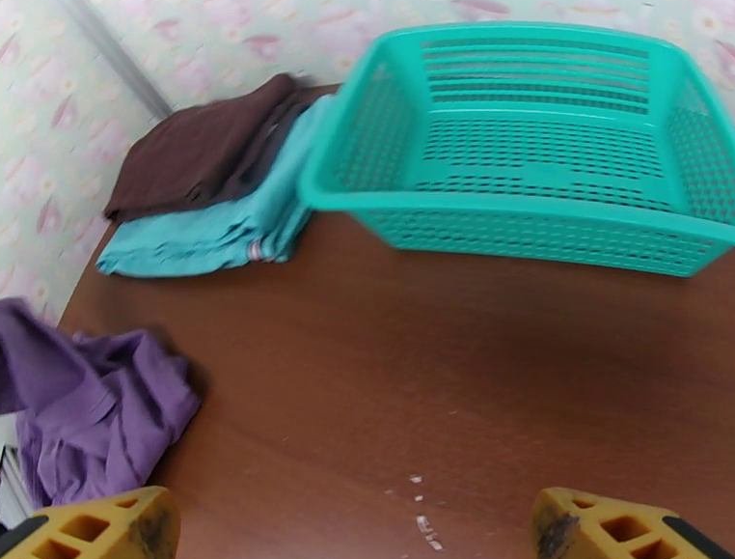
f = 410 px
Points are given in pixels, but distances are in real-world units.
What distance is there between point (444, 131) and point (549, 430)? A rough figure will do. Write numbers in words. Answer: three hundred fifteen millimetres
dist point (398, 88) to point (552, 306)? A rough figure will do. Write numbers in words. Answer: two hundred sixty-nine millimetres
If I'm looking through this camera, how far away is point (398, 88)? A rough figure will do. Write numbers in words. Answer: three hundred ninety-four millimetres
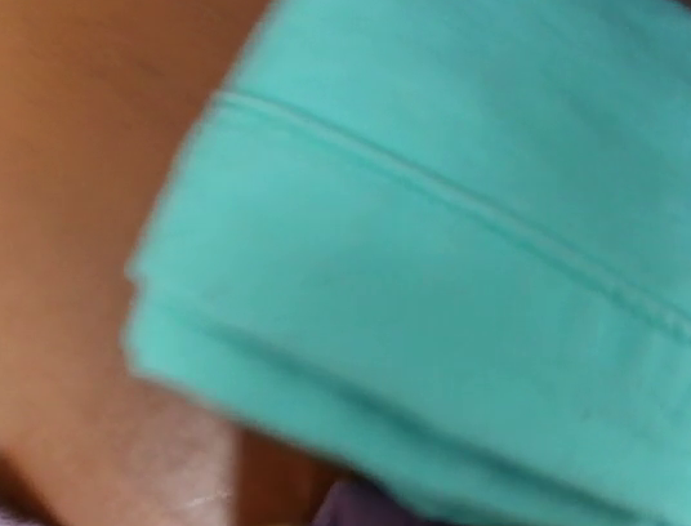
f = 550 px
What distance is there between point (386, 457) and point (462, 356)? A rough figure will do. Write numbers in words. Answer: sixteen millimetres
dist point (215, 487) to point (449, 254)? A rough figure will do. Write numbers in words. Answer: sixty-four millimetres
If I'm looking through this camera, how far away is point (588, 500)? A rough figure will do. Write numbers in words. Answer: sixty-one millimetres
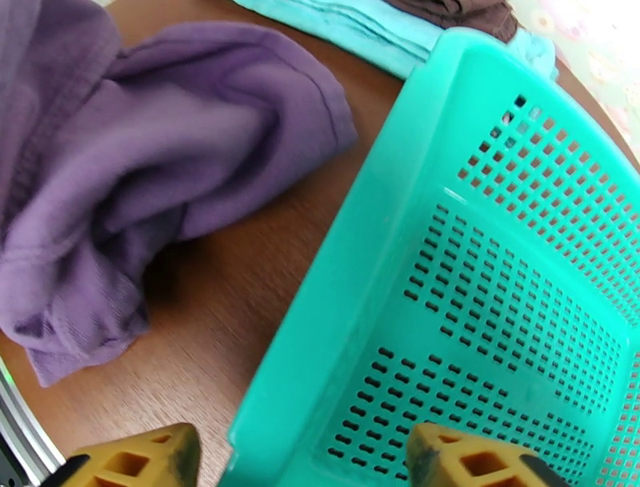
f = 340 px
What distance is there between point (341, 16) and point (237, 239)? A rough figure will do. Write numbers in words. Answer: two hundred two millimetres
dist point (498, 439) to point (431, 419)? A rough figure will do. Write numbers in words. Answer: fifty-eight millimetres
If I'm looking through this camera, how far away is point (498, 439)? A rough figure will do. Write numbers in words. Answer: one hundred sixty-six millimetres
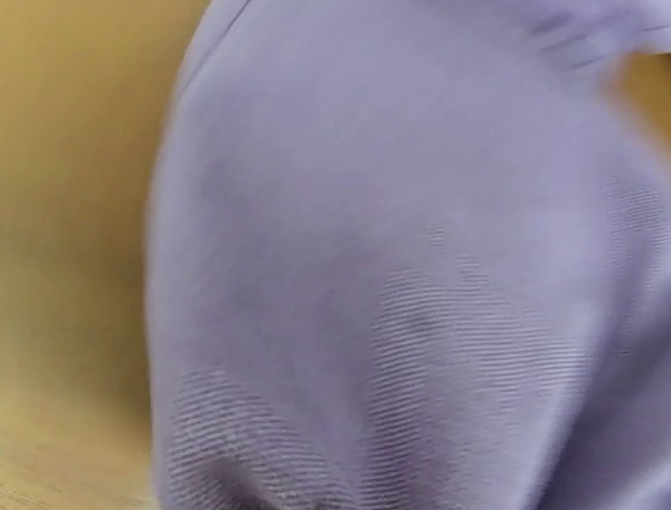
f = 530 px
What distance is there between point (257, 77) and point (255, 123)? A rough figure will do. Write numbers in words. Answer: fourteen millimetres
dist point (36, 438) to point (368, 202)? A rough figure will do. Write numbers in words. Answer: one hundred twenty-four millimetres
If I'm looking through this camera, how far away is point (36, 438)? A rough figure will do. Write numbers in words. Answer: one hundred thirty-five millimetres
